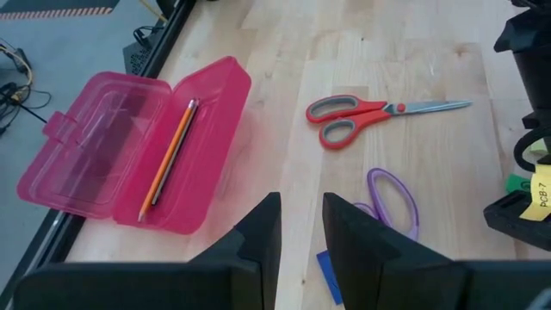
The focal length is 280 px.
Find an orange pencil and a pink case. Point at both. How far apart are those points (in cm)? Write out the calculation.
Orange pencil: at (161, 175), depth ~ 35.8 cm
Pink case: at (89, 176), depth ~ 38.0 cm
Difference across the image ~ 11.0 cm
Depth difference = 38.0 - 35.8 = 2.2 cm
Distance = sqrt(difference across the image**2 + depth difference**2) = sqrt(11.0**2 + 2.2**2) = 11.2 cm
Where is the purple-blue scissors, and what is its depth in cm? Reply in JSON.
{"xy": [381, 211], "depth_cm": 28.6}
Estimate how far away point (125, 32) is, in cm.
206.3
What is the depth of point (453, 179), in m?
0.29
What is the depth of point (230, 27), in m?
0.50
